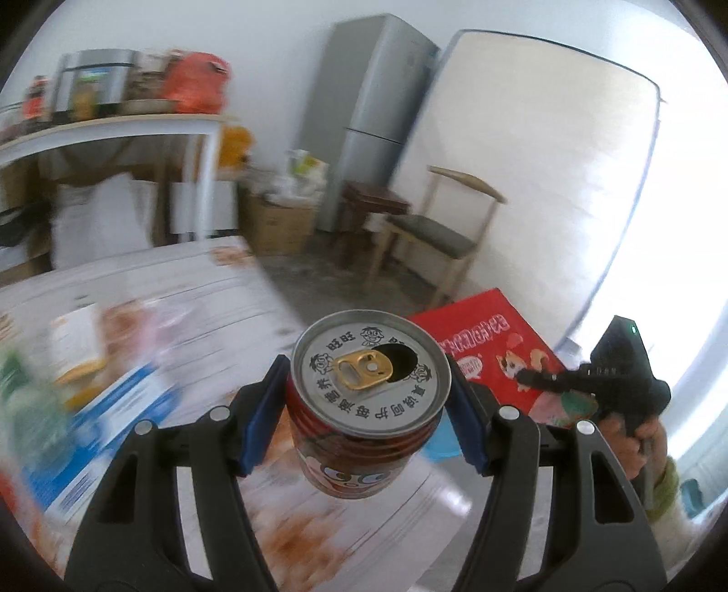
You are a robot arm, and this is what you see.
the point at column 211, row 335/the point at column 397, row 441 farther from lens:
the point at column 211, row 335
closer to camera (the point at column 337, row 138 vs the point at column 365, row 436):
the point at column 365, row 436
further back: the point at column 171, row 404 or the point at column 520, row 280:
the point at column 520, row 280
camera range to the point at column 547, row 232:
119.9 cm
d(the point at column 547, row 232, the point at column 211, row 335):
148.0 cm
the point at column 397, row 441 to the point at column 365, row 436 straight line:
1.2 cm
